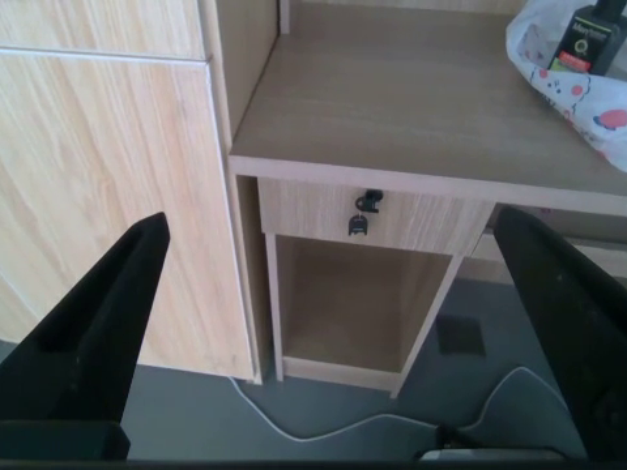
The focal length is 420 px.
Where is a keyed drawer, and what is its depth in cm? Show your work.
Position in the image: (434, 223)
Endpoints: (260, 205), (483, 229)
Span in pixels = sqrt((483 - 260)^2 + (229 - 205)^2) = 224 px
Actual span ≈ 29.0 cm
Depth = focal length * actual span / span in pixels = 420 * 29.0 / 224 = 54.4 cm
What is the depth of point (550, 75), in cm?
49.0
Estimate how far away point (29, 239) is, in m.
0.675
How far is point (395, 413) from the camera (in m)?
0.991
